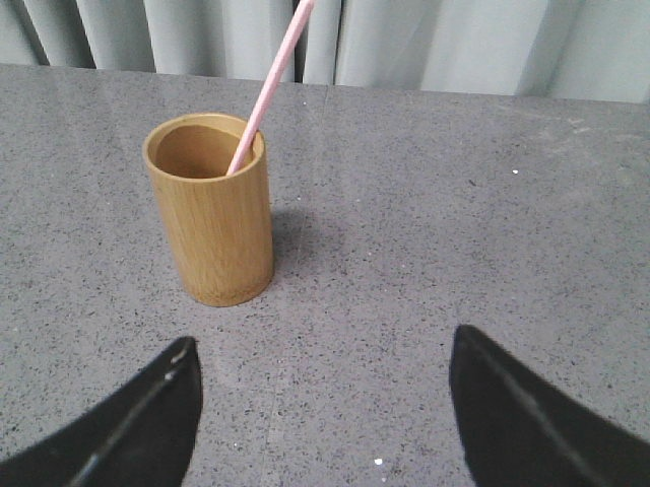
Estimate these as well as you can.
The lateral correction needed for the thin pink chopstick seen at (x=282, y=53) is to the left.
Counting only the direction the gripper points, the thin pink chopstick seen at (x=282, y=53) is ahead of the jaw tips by 24.0 centimetres.
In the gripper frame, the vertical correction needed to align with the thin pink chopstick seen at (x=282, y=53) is 6.5 centimetres up.
